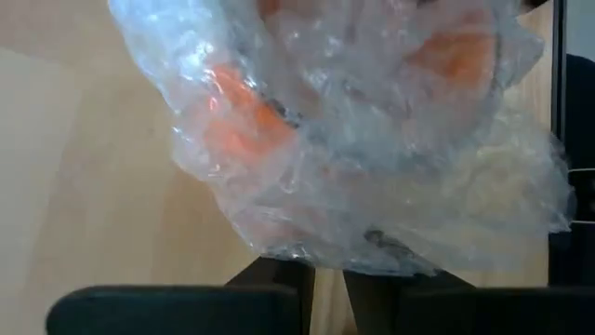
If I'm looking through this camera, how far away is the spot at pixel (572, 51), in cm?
29.2 cm.
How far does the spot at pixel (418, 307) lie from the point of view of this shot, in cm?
5.1 cm.
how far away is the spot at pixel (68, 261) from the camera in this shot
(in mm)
131 mm.
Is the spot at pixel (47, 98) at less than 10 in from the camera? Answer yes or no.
Yes.
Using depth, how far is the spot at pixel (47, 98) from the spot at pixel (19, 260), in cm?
7.1 cm.
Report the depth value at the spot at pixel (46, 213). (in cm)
13.0 cm.
